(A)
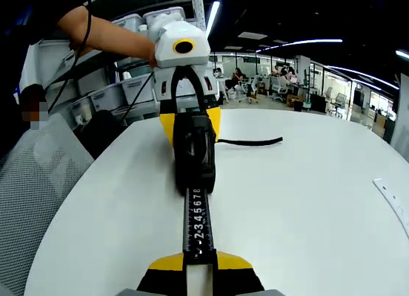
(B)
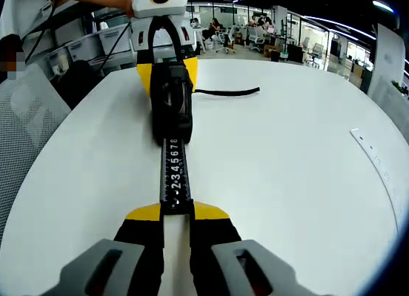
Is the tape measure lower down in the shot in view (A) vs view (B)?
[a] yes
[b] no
a
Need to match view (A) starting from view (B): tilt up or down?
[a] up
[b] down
a
